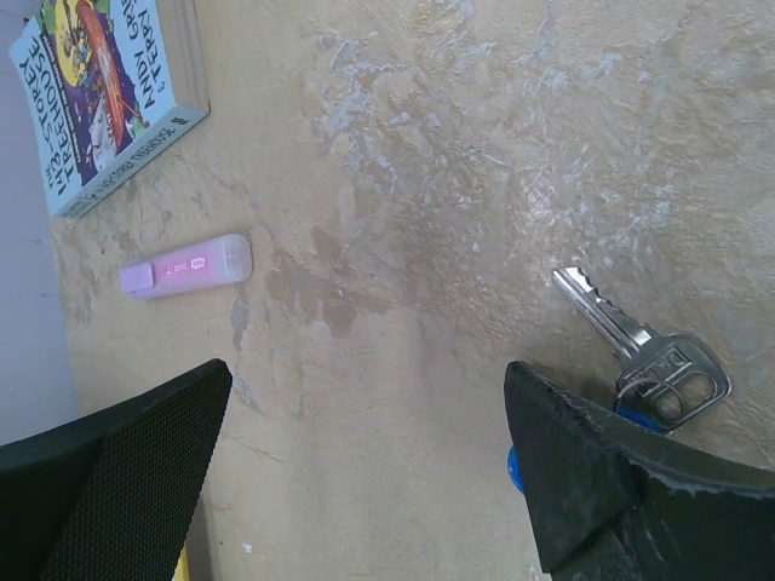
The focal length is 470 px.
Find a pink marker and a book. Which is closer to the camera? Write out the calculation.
Pink marker: at (219, 260), depth ≈ 22.7 cm
Book: at (112, 69), depth ≈ 27.3 cm
Depths: 22.7 < 27.3
Closer to the camera: pink marker
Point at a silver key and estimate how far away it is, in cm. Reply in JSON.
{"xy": [658, 363], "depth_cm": 12.7}
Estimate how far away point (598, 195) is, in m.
0.134
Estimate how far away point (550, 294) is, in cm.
14.5
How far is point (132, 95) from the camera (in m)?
0.260
